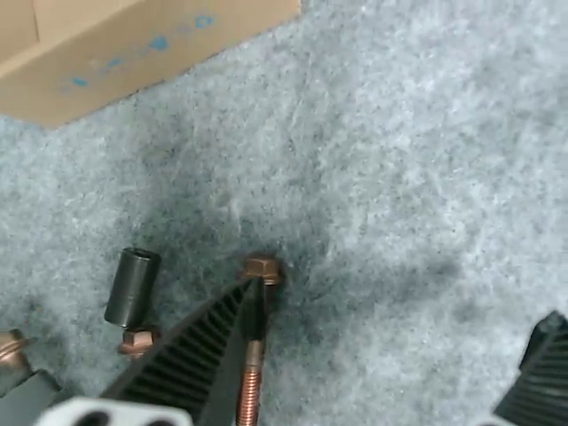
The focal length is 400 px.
The spot at pixel 11,337 is how far from the spot at pixel 35,272? (Unit: m)
~0.056m.

which one closer to camera, the spot at pixel 175,130 or the spot at pixel 400,347?
The spot at pixel 400,347.

Estimate the distance between the camera and the spot at pixel 319,401. (Unit: m)
~0.163m.

